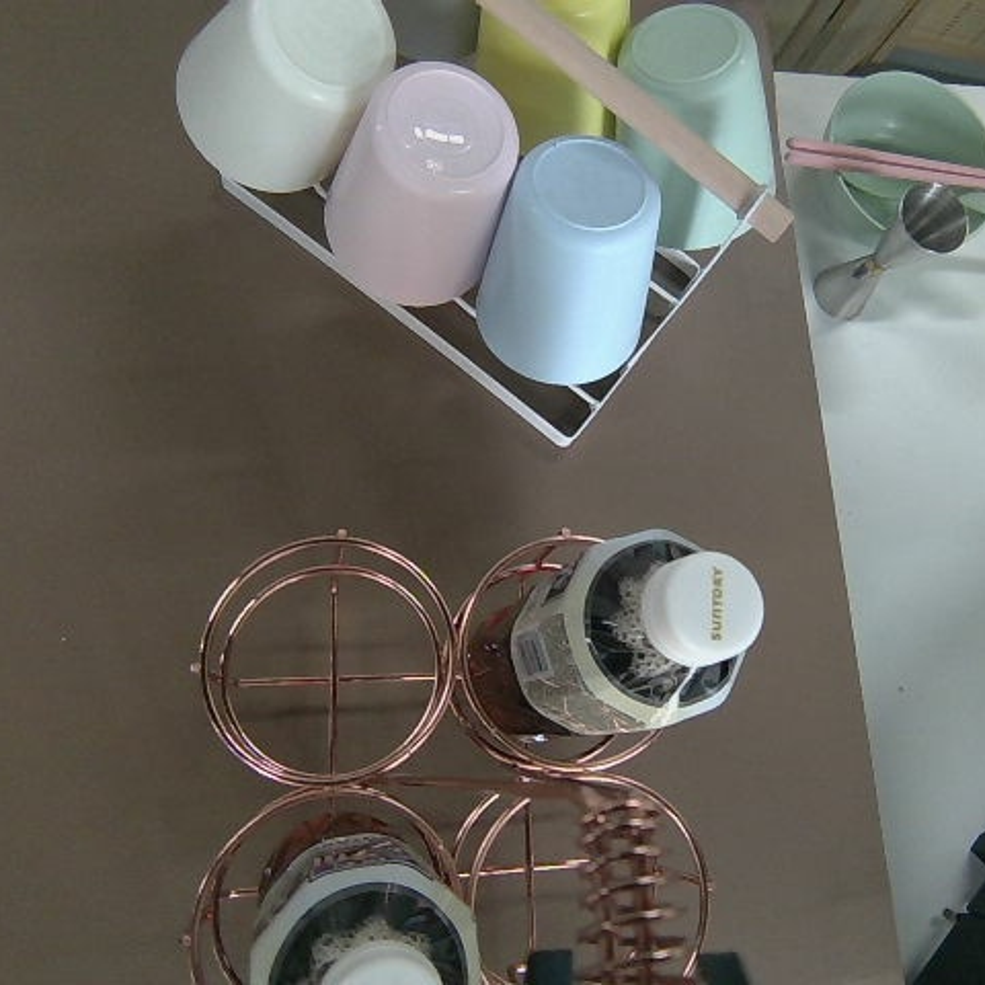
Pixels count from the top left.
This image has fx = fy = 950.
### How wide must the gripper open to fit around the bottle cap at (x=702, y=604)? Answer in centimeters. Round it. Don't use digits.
four centimetres

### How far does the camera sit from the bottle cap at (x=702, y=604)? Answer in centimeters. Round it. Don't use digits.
twenty-nine centimetres

